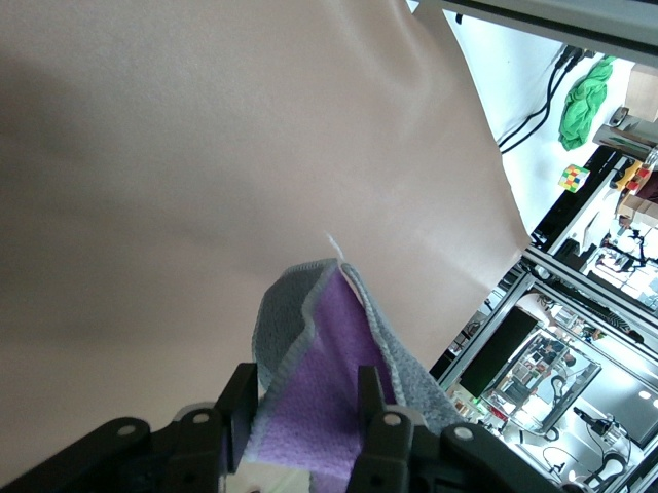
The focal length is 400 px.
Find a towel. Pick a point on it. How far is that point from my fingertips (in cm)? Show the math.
Where the fingertips would meet: at (307, 401), depth: about 16.4 cm
Towel: at (319, 331), depth: about 16.5 cm
Forward = object depth - fingertip depth = 16.5 - 16.4 = 0.1 cm
Right of the fingertips: about 0.5 cm
Down from the fingertips: about -2.9 cm
Straight-line distance = sqrt(forward^2 + right^2 + down^2) = sqrt(0.1^2 + 0.5^2 + (-2.9)^2) = 2.9 cm
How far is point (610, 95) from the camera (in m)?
1.096
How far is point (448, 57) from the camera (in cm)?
51.4
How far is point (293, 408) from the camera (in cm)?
14.4
